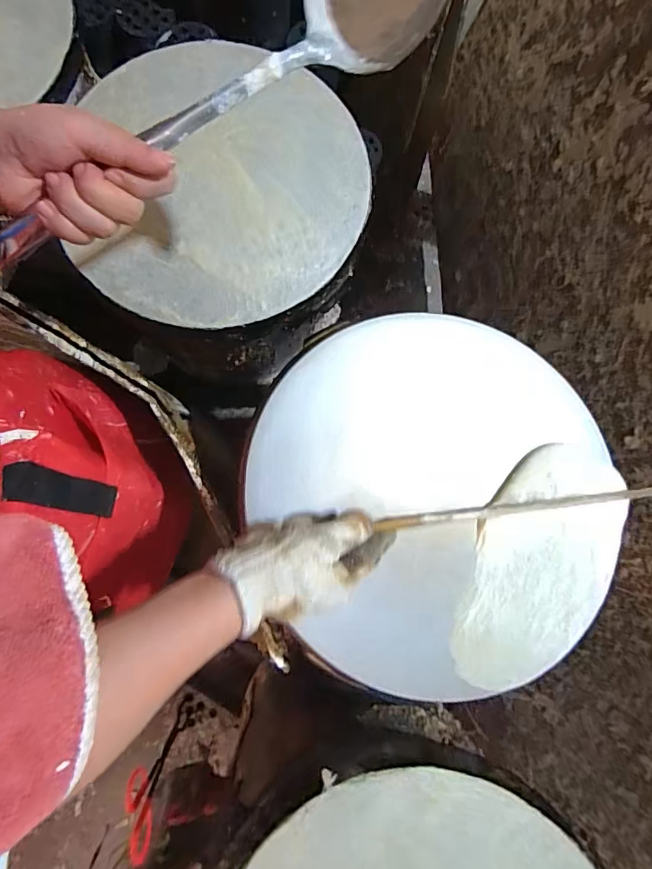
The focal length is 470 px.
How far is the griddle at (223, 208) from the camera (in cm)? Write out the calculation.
Edge pixels: (63, 249), (354, 247)
Real size ≈ 35.5 cm
Apparent size = √((354 − 63)² + (249 − 247)²) = 291 px
Depth = focal length × real size ÷ apparent size = 470 × 35.5 ÷ 291 = 57.3 cm
